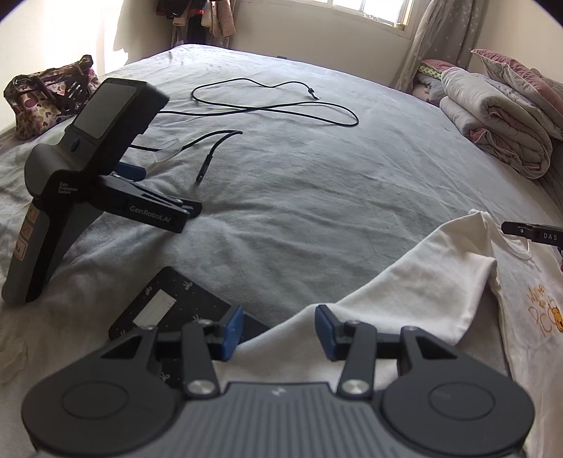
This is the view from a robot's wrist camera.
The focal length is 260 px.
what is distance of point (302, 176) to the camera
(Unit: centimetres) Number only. 31.4
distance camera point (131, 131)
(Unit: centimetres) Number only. 15.8
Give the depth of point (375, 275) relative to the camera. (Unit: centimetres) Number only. 22.6
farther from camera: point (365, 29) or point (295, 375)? point (365, 29)
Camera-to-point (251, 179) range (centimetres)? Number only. 29.2
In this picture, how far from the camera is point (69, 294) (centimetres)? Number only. 16.1
